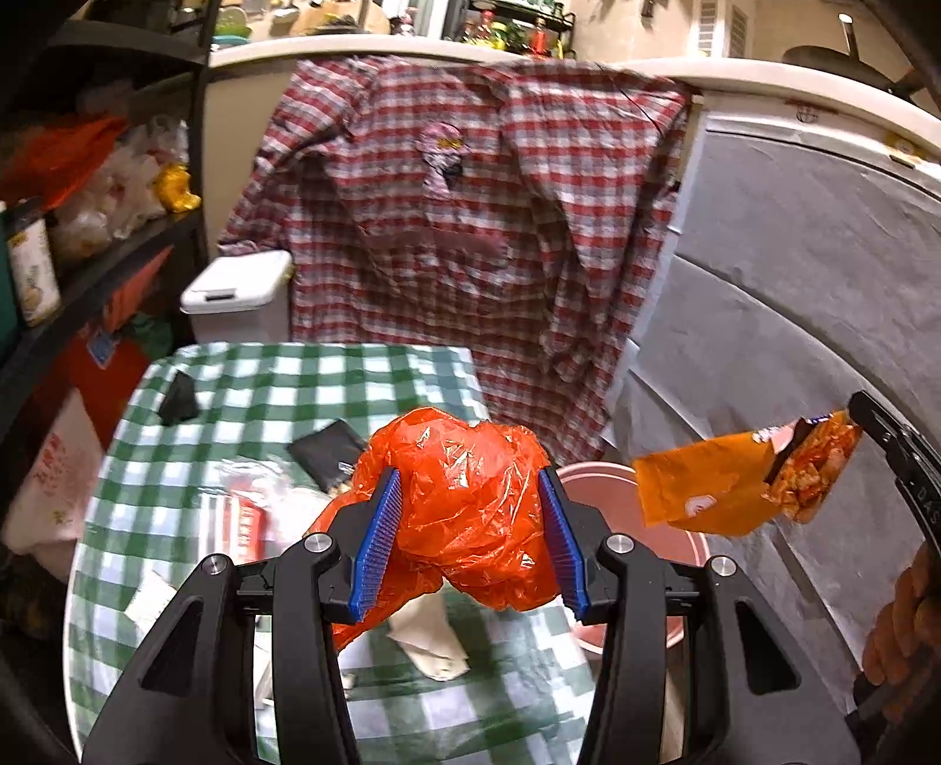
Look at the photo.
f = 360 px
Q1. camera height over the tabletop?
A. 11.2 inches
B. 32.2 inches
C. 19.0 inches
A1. A

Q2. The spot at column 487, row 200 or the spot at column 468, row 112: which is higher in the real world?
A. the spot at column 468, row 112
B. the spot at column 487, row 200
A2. A

